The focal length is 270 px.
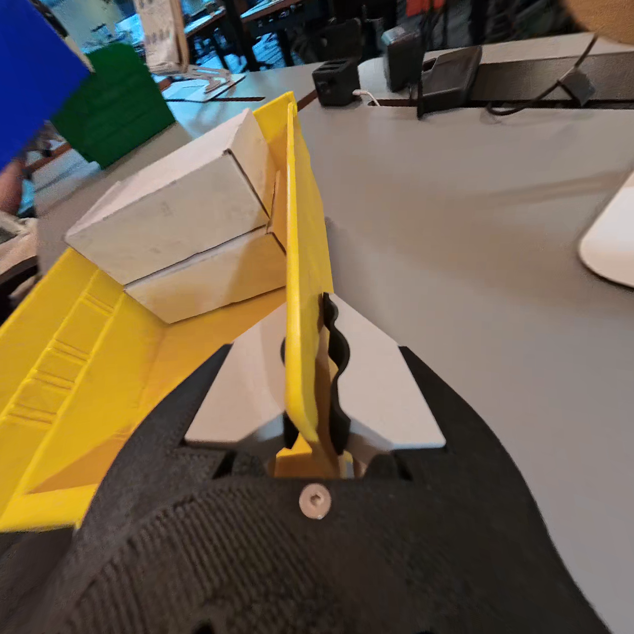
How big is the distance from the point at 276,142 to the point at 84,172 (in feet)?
3.054

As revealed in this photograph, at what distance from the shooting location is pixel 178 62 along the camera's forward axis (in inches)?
27.99

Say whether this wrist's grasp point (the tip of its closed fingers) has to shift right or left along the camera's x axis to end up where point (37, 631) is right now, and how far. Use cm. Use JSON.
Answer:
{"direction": "left", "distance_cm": 4.1}

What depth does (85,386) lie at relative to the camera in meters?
0.197

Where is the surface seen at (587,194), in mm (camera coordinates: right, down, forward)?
(217, -98, 213)

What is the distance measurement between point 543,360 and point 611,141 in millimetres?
230

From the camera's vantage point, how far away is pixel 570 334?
0.535ft

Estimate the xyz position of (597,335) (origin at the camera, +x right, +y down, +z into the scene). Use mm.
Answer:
(167, 11, 158)

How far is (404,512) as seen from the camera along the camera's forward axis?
0.048 meters

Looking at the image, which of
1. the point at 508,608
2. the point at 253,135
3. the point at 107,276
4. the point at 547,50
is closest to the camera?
the point at 508,608

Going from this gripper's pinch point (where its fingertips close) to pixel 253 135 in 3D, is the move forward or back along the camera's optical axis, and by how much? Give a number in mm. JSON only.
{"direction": "forward", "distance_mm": 60}

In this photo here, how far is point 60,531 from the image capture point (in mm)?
208

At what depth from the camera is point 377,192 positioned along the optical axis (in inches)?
11.95

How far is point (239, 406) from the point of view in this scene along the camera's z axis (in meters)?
0.072

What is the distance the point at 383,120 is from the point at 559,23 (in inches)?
98.43

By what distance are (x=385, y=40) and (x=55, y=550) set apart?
70.0cm

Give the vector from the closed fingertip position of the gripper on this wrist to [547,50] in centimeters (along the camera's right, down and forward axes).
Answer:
(30.2, -33.5, 19.6)

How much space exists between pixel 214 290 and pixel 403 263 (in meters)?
0.171

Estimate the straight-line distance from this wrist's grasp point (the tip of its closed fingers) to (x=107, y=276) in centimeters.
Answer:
20.4

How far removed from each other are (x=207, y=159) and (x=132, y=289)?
0.139m

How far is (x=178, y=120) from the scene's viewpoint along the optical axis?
81.5cm

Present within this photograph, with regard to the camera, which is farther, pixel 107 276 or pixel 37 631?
pixel 107 276

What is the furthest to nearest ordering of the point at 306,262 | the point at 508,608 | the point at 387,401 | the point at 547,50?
the point at 547,50 > the point at 306,262 > the point at 387,401 > the point at 508,608

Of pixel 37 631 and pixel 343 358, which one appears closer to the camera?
pixel 37 631

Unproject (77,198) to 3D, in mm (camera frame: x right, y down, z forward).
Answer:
(-616, -304, 683)

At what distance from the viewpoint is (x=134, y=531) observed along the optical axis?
0.155 feet

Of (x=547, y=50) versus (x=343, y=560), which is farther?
(x=547, y=50)
